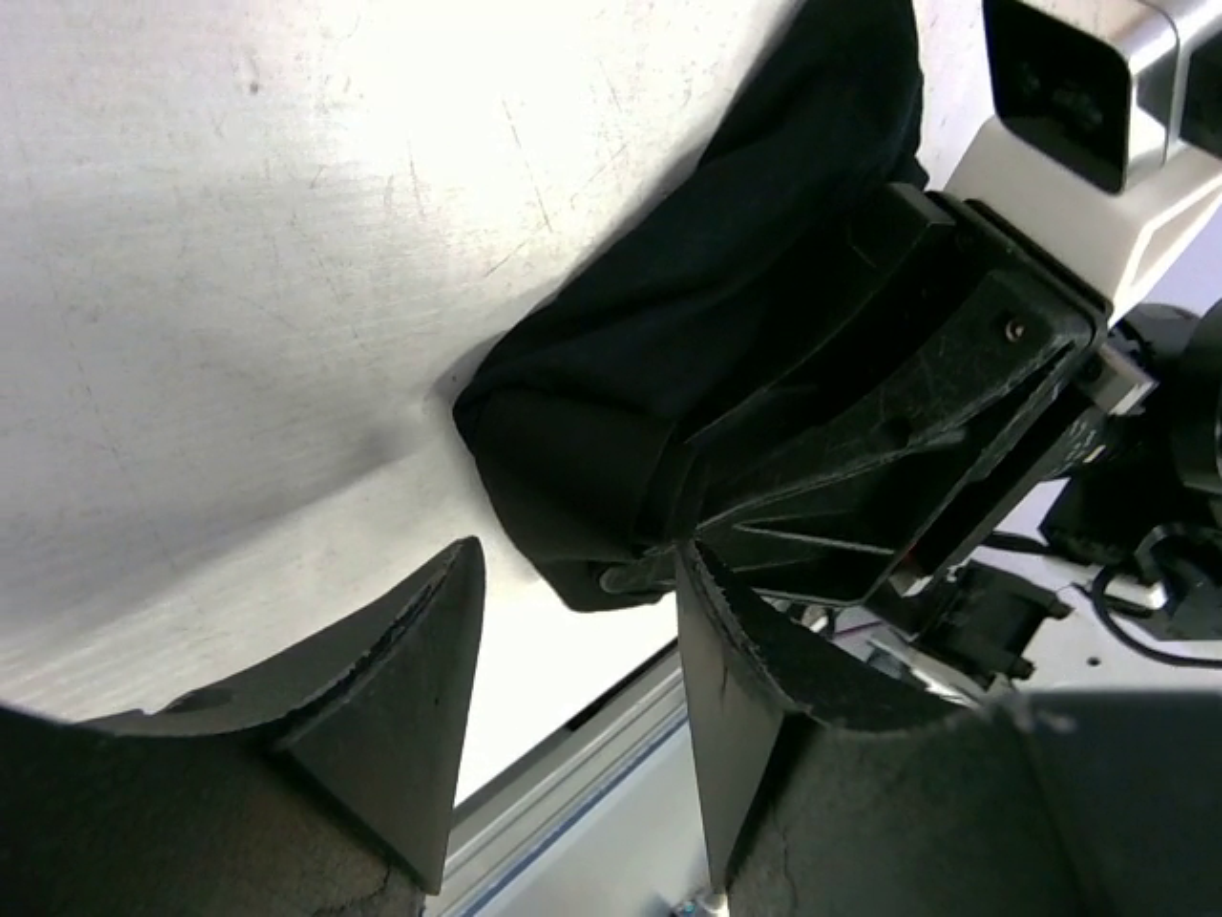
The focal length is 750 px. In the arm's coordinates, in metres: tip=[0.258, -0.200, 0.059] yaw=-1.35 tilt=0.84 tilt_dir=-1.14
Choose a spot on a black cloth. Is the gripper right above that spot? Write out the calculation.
Black cloth: at (575, 415)
Going straight down, the gripper lands at: (435, 446)
Gap right in the picture ≈ 0.024 m
Gap up in the picture ≈ 0.007 m
Picture right, in the arm's axes = (cos(yaw), sin(yaw)) = (cos(-1.35), sin(-1.35)) = (0.219, -0.976)
Picture up, in the arm's axes = (-sin(yaw), cos(yaw)) = (0.976, 0.219)
Move = gap right × picture right + gap up × picture up = 0.024 × (0.219, -0.976) + 0.007 × (0.976, 0.219) = (0.012, -0.022) m
Target = tip + move = (0.258, -0.200) + (0.012, -0.022) = (0.270, -0.222) m
Distance to move = √(0.012² + (-0.022)²) = 0.025 m
Lined up (within 0.02 m)? 0.025 ≥ 0.02, so no
